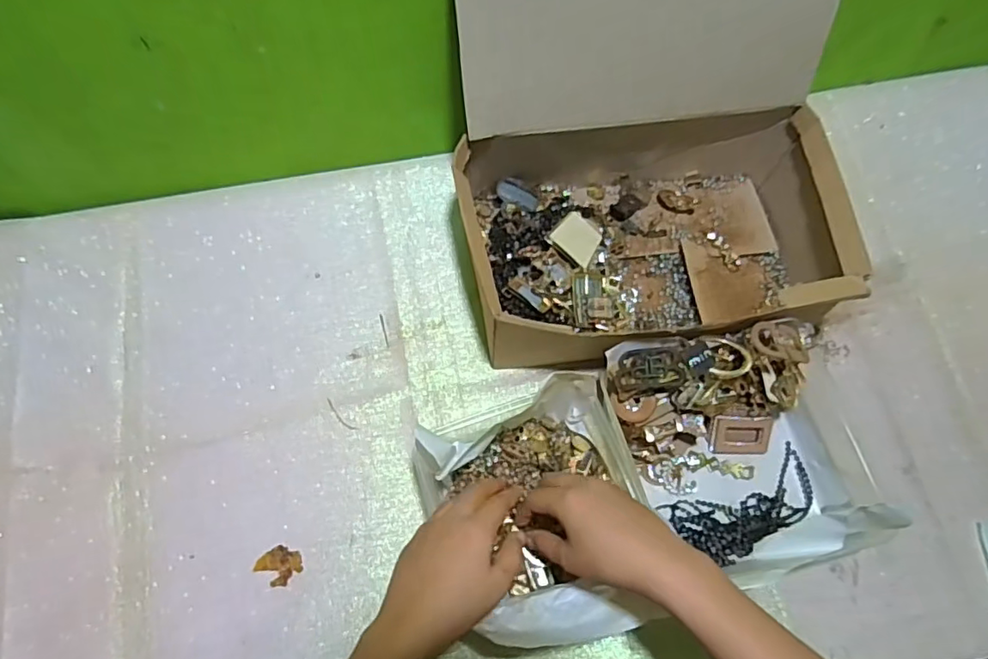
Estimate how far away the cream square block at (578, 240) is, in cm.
55.0
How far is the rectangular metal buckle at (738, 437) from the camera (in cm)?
53.8
